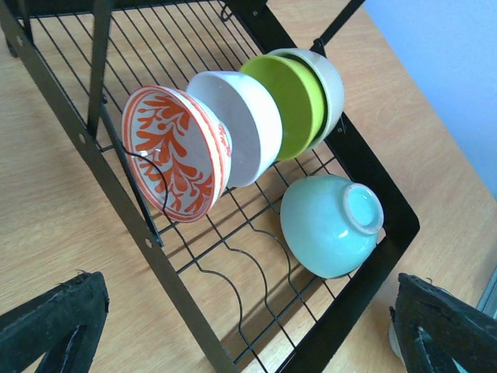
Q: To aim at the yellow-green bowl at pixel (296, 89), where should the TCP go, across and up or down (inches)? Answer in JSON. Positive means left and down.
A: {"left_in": -1.7, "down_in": -1.0}
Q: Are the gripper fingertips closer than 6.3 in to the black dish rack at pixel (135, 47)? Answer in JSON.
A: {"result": false}
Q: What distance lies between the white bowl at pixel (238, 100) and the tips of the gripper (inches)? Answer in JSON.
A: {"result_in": 7.2}
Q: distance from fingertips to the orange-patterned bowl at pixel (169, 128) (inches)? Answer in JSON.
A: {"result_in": 8.8}
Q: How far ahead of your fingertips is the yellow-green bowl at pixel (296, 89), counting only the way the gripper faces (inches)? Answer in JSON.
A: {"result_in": 9.2}
